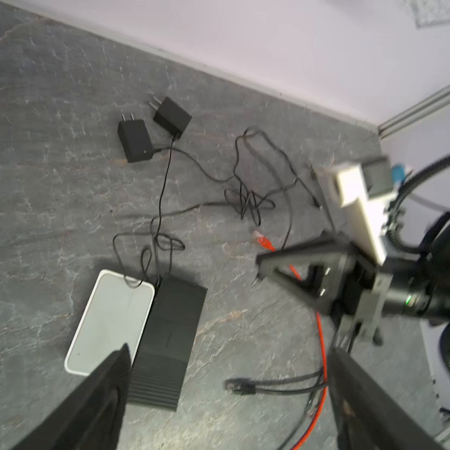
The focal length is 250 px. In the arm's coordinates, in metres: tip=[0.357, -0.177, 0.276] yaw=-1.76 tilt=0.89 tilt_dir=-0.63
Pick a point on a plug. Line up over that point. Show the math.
Plug: pixel (134, 136)
Spot straight below the gripper: (123, 328)
Gap right in the picture ≈ -0.014 m (measured parallel to the ground, though from here the point appears right of the landing spot)
Gap up in the picture ≈ 0.234 m
Picture right, in the arm's axes = (cos(yaw), sin(yaw)) = (cos(-1.76), sin(-1.76)) = (-0.188, -0.982)
Picture up, in the arm's axes = (-sin(yaw), cos(yaw)) = (0.982, -0.188)
Move = gap right × picture right + gap up × picture up = -0.014 × (-0.188, -0.982) + 0.234 × (0.982, -0.188) = (0.232, -0.030) m
Goal = tip + move = (0.357, -0.177) + (0.232, -0.030) = (0.589, -0.207) m
Distance to move = √(0.232² + (-0.030)²) = 0.234 m
Lined up before the move (within 0.02 m)? 0.234 ≥ 0.02, so no
